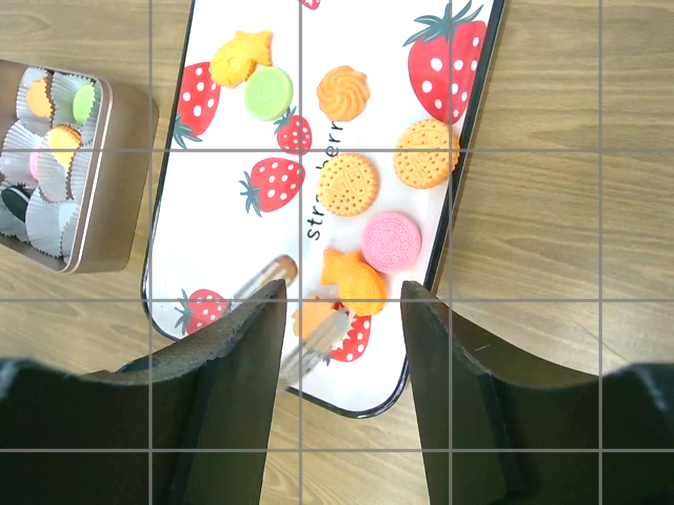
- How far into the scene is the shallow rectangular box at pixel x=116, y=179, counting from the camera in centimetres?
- 37.8 cm.
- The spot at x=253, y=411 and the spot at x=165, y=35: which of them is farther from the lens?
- The spot at x=165, y=35.
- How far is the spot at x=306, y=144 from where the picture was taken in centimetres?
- 33.3 cm.
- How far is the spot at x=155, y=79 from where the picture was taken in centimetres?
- 40.0 cm.
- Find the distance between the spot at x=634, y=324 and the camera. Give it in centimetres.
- 25.0 cm.
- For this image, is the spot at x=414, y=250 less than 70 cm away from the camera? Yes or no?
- Yes.
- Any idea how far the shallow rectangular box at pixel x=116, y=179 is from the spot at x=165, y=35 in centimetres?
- 14.9 cm.
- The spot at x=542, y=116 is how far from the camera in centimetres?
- 26.8 cm.
